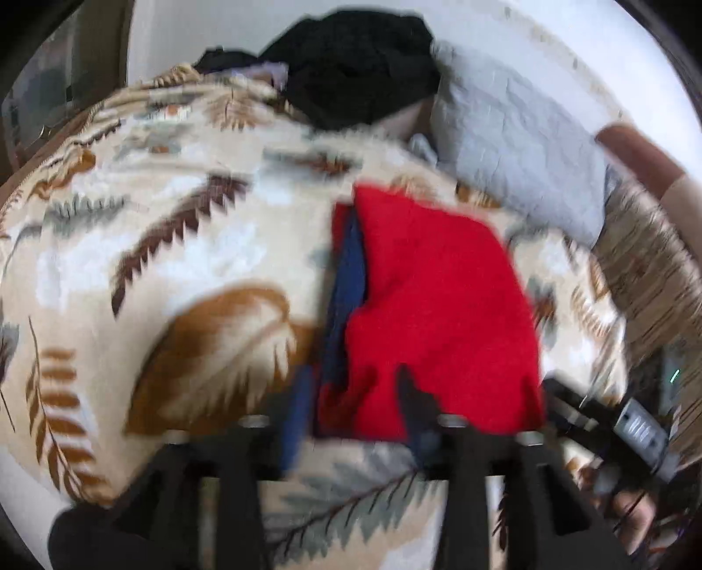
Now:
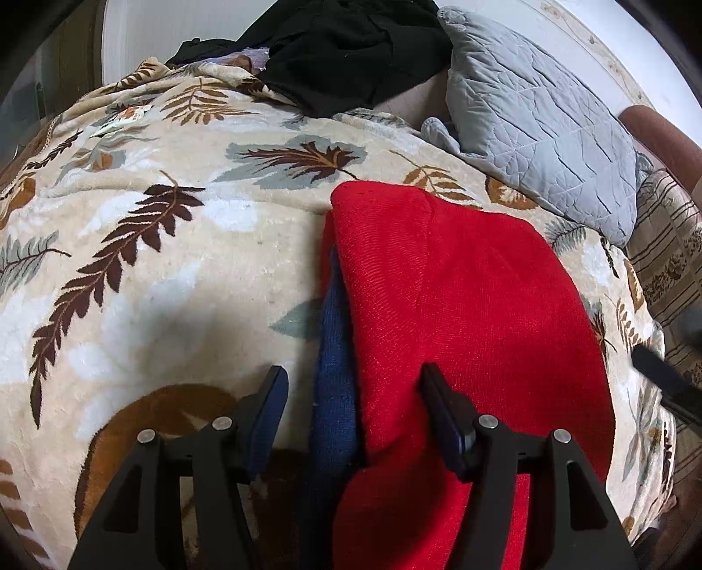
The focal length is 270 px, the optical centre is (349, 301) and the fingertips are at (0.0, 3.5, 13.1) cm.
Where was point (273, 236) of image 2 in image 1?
[303, 212]
